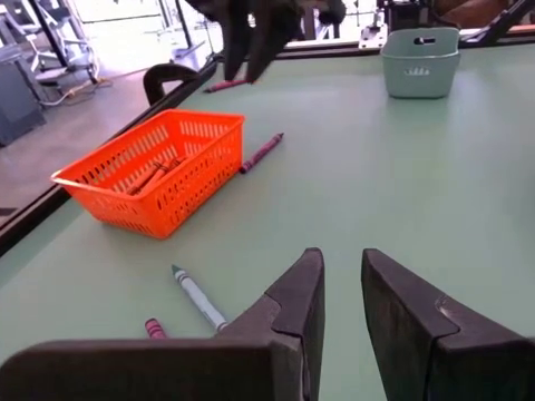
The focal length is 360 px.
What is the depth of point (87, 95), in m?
3.51
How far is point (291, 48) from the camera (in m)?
0.80
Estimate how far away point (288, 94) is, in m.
0.62
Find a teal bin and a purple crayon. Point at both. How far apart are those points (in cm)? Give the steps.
Teal bin: at (428, 60), depth ~ 49.9 cm
Purple crayon: at (266, 148), depth ~ 45.4 cm
Offset across the image ~ 25.4 cm
Depth offset = 49.9 - 45.4 = 4.5 cm
Distance = sqrt(offset across the image**2 + depth offset**2) = sqrt(25.4**2 + 4.5**2) = 25.8 cm
